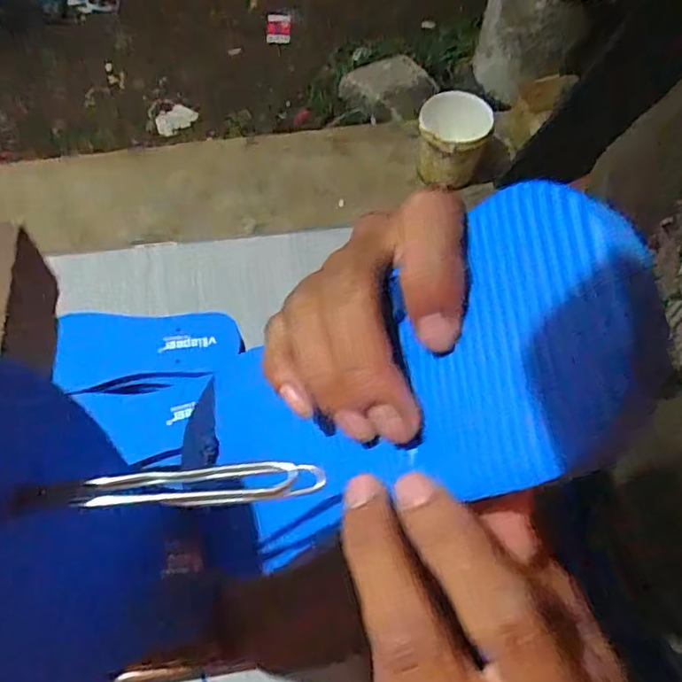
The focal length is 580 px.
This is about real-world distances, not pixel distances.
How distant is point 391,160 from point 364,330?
99.2 centimetres

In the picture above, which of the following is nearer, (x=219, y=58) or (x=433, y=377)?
(x=433, y=377)

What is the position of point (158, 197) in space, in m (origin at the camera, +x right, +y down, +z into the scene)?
(-0.317, -0.248, 1.012)

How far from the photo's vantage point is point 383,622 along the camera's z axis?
0.142 metres

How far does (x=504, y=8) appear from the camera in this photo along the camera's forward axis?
46.20 inches

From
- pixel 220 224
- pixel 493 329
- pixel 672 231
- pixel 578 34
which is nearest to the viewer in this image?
pixel 493 329

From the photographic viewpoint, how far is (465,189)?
41.26 inches

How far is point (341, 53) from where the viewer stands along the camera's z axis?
4.525 feet

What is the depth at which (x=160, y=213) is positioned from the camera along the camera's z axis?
1005 millimetres

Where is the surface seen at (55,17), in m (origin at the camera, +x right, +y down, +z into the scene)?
(-0.749, -0.849, 1.530)

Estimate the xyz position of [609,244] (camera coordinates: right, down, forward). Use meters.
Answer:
(0.059, -0.021, 0.128)

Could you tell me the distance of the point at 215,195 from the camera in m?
1.033

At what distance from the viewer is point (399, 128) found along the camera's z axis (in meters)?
1.143

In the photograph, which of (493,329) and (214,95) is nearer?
(493,329)

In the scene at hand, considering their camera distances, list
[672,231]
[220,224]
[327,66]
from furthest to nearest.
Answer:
[327,66] > [220,224] > [672,231]

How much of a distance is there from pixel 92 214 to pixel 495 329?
100.2 centimetres

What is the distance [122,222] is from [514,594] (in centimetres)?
101.2

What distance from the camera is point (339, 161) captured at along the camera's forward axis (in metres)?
1.078

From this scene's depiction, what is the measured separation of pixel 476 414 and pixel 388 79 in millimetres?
1354

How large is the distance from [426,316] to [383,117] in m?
1.272

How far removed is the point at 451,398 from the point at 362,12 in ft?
5.466

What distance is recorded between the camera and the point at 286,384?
0.603ft

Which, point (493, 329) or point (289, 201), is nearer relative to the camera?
point (493, 329)
